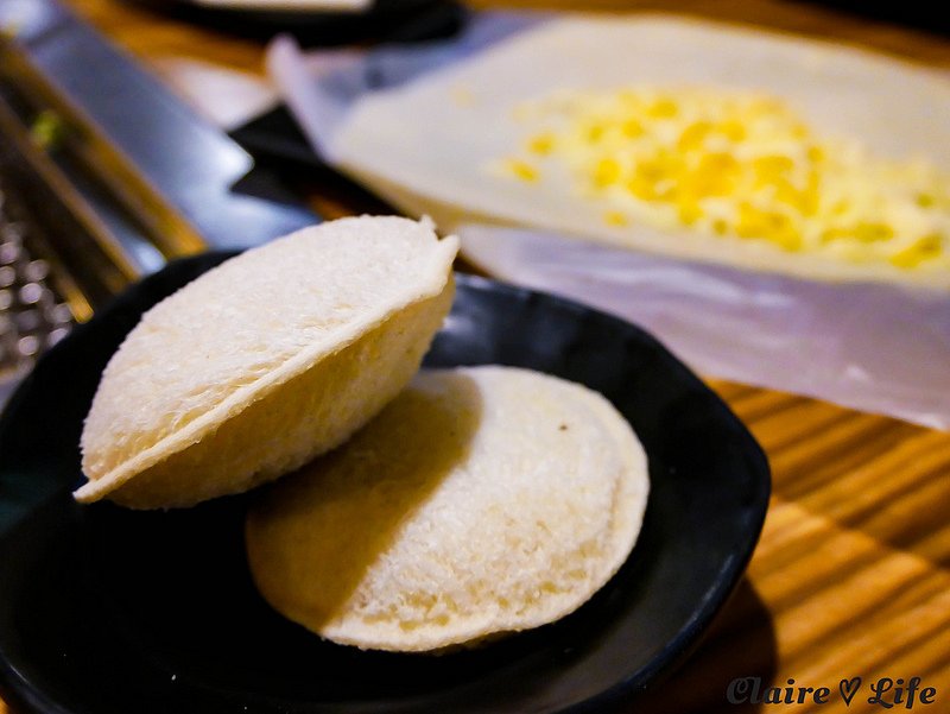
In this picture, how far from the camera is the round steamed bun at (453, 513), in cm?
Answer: Maybe 22.0 cm.
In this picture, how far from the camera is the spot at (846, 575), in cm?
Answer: Maybe 24.5 cm.
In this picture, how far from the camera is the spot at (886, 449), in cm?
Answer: Maybe 28.0 cm.
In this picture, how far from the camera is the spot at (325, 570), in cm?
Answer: Maybe 21.8 cm.
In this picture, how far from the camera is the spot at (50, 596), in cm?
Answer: Maybe 21.1 cm.
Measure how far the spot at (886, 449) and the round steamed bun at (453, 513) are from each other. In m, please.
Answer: Just about 0.113 m.
